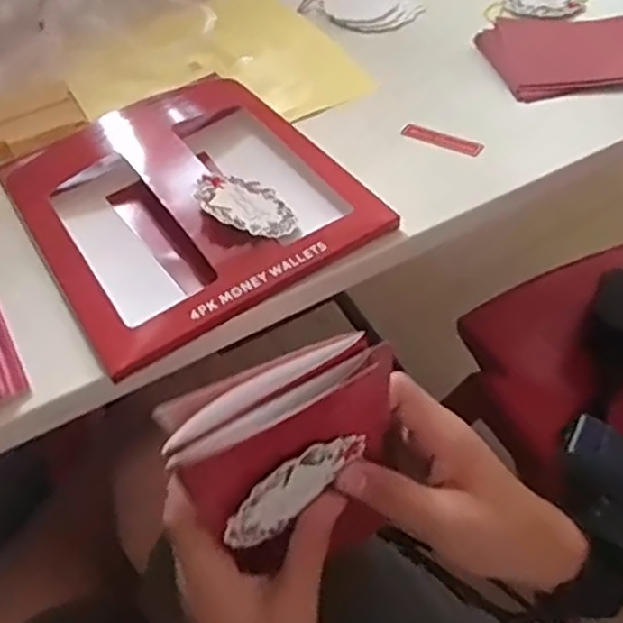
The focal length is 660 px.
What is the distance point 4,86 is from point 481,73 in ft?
1.305

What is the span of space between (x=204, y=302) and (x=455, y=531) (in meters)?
0.173

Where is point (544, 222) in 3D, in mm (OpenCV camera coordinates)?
(439, -172, 1259)

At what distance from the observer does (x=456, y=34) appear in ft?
1.905

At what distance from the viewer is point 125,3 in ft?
1.860

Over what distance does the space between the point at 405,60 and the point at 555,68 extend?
122 millimetres

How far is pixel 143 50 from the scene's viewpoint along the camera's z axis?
0.560m

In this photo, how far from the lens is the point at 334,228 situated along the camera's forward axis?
40.8 cm

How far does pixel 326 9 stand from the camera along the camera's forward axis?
0.615m

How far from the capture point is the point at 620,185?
1.260 m

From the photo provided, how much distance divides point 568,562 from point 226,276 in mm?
222

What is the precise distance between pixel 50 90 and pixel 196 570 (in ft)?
1.366

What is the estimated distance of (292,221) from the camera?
0.429 metres

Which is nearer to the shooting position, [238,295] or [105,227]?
[238,295]

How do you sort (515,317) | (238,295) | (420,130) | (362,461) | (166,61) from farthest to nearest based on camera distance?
(515,317)
(166,61)
(420,130)
(238,295)
(362,461)

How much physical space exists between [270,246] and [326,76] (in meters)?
0.236

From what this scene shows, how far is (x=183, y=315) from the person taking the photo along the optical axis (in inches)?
14.58

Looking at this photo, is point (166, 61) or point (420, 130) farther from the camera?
point (166, 61)

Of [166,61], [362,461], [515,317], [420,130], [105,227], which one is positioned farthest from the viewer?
[515,317]

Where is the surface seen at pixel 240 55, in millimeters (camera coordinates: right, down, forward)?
(-64, -228, 567)

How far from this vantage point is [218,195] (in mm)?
412

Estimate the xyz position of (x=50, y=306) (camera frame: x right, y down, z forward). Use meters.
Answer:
(-0.158, -0.004, 0.400)

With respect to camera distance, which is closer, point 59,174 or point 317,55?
point 59,174
